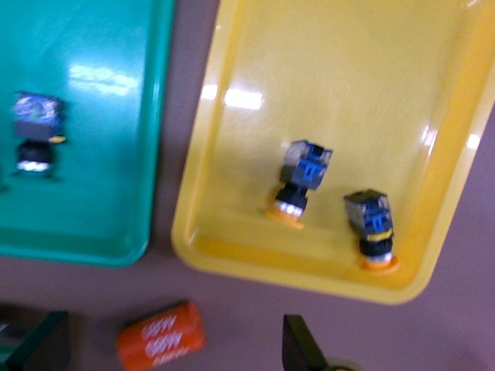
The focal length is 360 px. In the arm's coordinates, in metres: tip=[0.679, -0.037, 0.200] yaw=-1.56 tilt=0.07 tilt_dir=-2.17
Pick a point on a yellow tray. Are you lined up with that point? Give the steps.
Yellow tray: at (371, 62)
Spot straight below the gripper: (179, 225)
Gap right in the picture ≈ 0.187 m
Gap up in the picture ≈ 0.151 m
Picture right, in the arm's axes = (cos(yaw), sin(yaw)) = (cos(-1.56), sin(-1.56)) = (0.011, -1.000)
Picture up, in the arm's axes = (-sin(yaw), cos(yaw)) = (1.000, 0.011)
Move = gap right * picture right + gap up * picture up = 0.187 * (0.011, -1.000) + 0.151 * (1.000, 0.011) = (0.153, -0.185) m
Goal = tip + move = (0.679, -0.037) + (0.153, -0.185) = (0.832, -0.222) m
Length of the move = sqrt(0.153^2 + (-0.185)^2) = 0.240 m
Lined up (within 0.02 m)? 0.240 >= 0.02, so no
